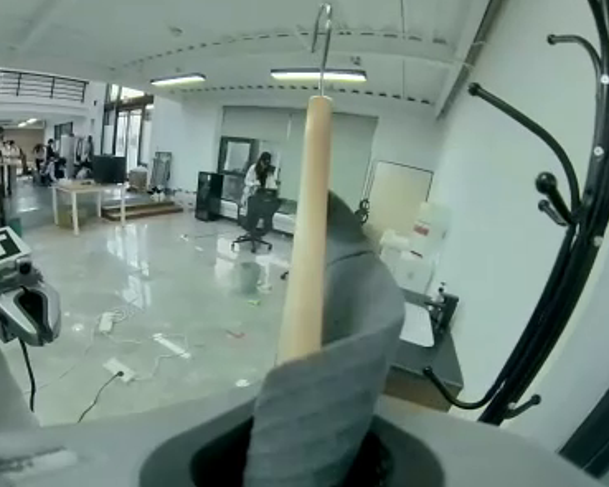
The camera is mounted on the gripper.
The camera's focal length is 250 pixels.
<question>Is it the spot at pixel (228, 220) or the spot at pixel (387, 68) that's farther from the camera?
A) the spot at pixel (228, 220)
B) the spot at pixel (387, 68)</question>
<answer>A</answer>
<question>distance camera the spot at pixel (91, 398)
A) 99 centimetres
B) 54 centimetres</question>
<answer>A</answer>
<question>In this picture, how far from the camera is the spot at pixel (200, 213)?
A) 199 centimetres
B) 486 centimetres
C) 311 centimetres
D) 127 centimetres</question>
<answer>B</answer>
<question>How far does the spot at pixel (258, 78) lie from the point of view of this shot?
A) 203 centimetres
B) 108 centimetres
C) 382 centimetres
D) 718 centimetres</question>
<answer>C</answer>
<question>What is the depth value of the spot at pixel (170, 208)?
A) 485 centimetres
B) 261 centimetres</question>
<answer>A</answer>
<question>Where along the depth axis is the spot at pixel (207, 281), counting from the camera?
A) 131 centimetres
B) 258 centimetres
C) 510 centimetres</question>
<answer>B</answer>
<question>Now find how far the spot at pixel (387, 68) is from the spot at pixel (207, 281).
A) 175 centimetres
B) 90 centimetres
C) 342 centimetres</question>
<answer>C</answer>
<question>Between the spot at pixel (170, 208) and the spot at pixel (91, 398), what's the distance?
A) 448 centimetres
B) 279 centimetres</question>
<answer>A</answer>
